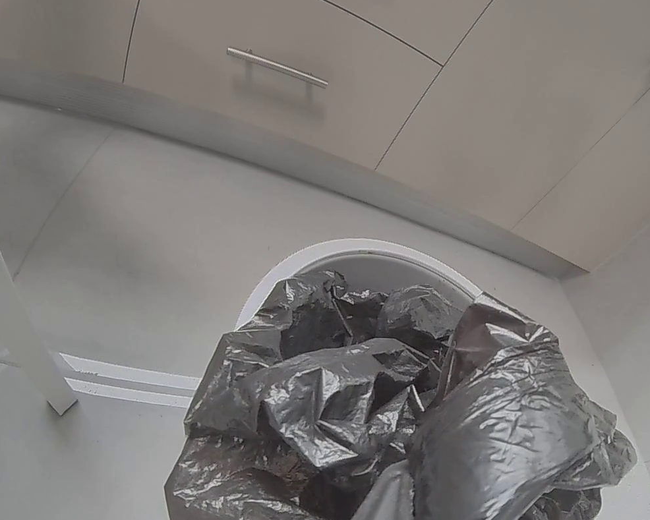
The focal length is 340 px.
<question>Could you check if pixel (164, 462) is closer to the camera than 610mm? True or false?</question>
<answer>True</answer>
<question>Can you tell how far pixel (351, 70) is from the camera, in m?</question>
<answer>Approx. 0.495m</answer>
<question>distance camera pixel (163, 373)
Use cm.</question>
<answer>Approx. 36.8cm</answer>
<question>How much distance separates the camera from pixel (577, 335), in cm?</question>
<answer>Approx. 79.5cm</answer>
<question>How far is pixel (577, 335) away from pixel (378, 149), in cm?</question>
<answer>Approx. 78.2cm</answer>
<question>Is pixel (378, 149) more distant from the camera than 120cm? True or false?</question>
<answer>False</answer>
